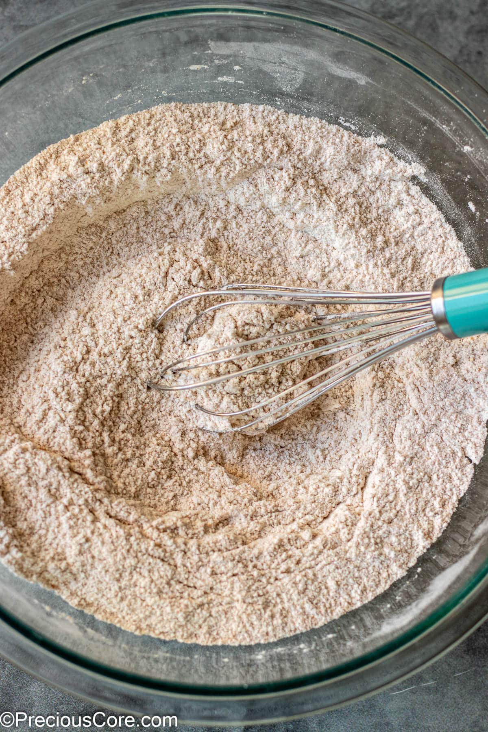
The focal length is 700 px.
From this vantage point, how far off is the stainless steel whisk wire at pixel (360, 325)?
About 0.308 m.
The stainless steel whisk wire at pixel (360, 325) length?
About 0.130 m.
